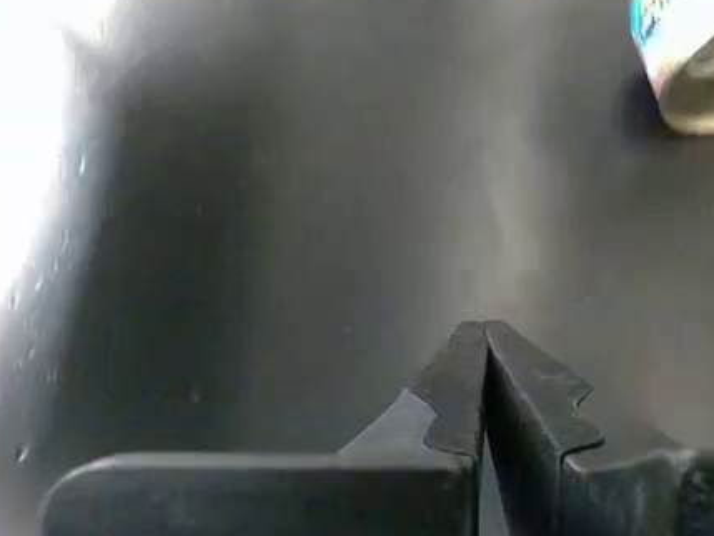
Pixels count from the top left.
How much reach is still needed along the approach axis to get level with the white-lidded can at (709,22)? (in m) Roughly is fine.
Approx. 0.09 meters.
quick check: the white-lidded can left or right of the tool tip
Right.
